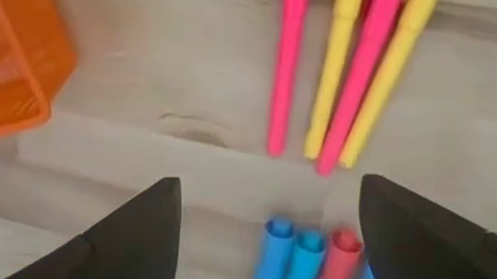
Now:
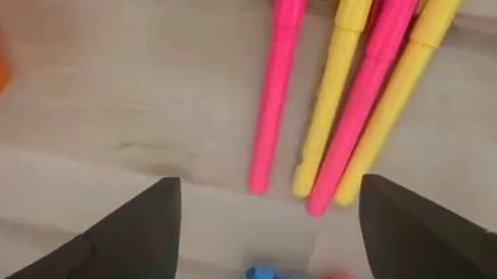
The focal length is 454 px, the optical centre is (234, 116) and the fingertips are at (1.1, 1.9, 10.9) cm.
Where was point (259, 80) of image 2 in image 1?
[273, 61]
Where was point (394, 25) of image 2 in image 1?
[383, 13]
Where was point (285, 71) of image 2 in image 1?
[293, 53]
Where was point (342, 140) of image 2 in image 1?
[344, 111]
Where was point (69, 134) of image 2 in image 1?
[123, 106]
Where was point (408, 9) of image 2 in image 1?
out of view
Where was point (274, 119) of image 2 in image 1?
[286, 93]
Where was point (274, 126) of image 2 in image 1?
[286, 99]
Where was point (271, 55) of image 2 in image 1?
[281, 40]
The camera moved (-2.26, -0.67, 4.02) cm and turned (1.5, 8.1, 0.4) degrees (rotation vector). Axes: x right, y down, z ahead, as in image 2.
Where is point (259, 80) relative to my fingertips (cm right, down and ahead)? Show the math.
Same point in image 1: (273, 61)
Lens distortion: small
Corrected for the turn = (273, 61) rotated by (-1.5, -8.1, -0.4) degrees = (208, 73)
Shift in x = 208 − 259 = -51 px
Pixels from centre = 208 − 234 = -26 px
Depth = (focal length × move right − pixels from centre × move ahead) ÷ shift = (454 × (-2.26) − (-26) × 4.02) ÷ (-51) = (-1026.04 − (-104.52)) ÷ (-51) = -921.52 ÷ (-51) = 18.1 cm
Right of the camera = (x − centre x) × depth ÷ focal length = (259 − 234) × 18.1 ÷ 454 = 1.0 cm
Down from the camera = (y − centre y) × depth ÷ focal length = (80 − 116) × 18.1 ÷ 454 = -1.4 cm
Offset = (right, down, depth) − fingertips = (1.0, -1.4, 18.1) − (1.1, 1.9, 10.9) = (-0.1, -3.3, 7.2) cm
Between the fingers? no
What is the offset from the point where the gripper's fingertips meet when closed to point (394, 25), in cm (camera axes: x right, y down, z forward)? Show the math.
Same point in image 1: (383, 13)
Lens distortion: small
Corrected for the turn = (383, 13) rotated by (-1.5, -8.1, -0.4) degrees = (313, 28)
Shift in x = 313 − 394 = -81 px
Pixels from centre = 313 − 234 = 79 px
Depth = (focal length × move right − pixels from centre × move ahead) ÷ shift = (454 × (-2.26) − 79 × 4.02) ÷ (-81) = (-1026.04 − 317.58) ÷ (-81) = -1343.62 ÷ (-81) = 16.6 cm
Right of the camera = (x − centre x) × depth ÷ focal length = (394 − 234) × 16.6 ÷ 454 = 5.9 cm
Down from the camera = (y − centre y) × depth ÷ focal length = (25 − 116) × 16.6 ÷ 454 = -3.3 cm
Offset = (right, down, depth) − fingertips = (5.9, -3.3, 16.6) − (1.1, 1.9, 10.9) = (4.8, -5.2, 5.7) cm
Between the fingers? no
